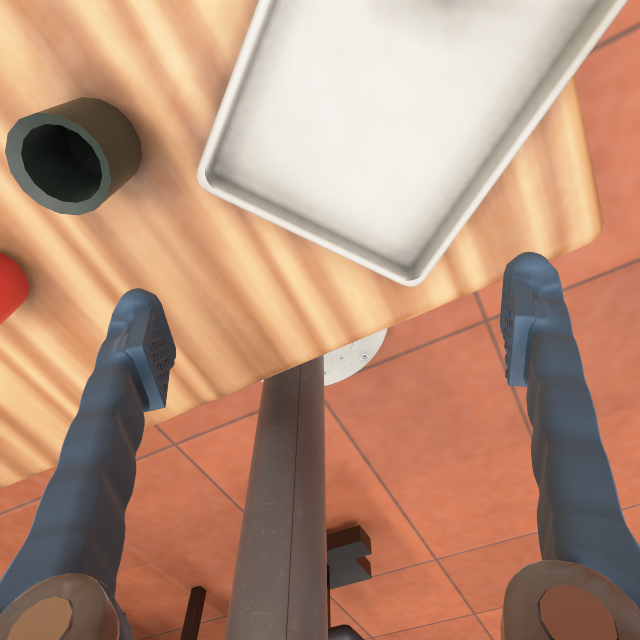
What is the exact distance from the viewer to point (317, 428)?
0.95 meters

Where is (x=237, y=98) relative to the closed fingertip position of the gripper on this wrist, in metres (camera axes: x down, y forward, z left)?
(-0.168, 0.184, 0.068)

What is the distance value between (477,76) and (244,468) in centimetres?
169.4

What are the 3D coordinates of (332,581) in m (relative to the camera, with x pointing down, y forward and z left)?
(1.159, 2.047, -0.055)

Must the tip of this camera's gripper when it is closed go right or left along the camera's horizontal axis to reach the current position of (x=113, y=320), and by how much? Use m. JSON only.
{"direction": "left", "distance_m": 0.076}

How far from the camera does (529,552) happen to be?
2.14 m

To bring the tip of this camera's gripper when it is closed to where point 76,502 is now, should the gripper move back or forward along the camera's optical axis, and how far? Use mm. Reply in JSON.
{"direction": "back", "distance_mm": 84}

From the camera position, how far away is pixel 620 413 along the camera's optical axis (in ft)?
5.40

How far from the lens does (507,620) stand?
62 mm

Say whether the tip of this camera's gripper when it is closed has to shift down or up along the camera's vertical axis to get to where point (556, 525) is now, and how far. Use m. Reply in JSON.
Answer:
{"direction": "down", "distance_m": 0.040}

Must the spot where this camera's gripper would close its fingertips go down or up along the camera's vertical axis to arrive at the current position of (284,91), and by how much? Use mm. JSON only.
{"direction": "up", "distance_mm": 176}

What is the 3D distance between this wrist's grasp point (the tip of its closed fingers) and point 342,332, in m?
0.32

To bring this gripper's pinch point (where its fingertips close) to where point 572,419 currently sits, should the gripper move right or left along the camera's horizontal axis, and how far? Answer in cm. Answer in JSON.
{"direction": "right", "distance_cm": 4.9}

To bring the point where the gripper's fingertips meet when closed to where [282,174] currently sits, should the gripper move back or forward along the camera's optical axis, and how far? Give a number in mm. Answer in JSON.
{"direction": "forward", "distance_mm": 224}

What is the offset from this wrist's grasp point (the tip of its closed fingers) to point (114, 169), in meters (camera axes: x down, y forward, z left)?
(-0.105, 0.161, 0.154)

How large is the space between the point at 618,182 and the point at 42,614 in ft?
4.73

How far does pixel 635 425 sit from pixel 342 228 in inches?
68.87

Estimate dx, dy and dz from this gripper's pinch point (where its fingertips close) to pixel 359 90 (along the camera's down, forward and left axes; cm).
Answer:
(-17.6, 18.8, -2.8)

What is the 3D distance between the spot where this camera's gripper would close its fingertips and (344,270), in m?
0.28

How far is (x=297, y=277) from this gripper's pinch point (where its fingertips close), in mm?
289
